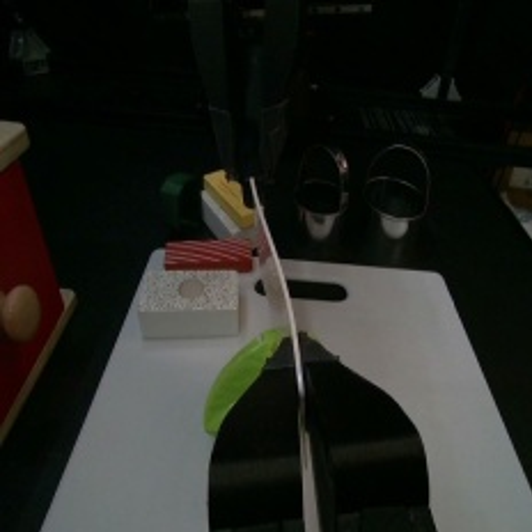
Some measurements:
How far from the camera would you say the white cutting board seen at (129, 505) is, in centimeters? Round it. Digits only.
21
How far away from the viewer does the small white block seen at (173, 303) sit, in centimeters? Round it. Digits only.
28
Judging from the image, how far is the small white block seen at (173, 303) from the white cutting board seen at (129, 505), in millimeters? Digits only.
114
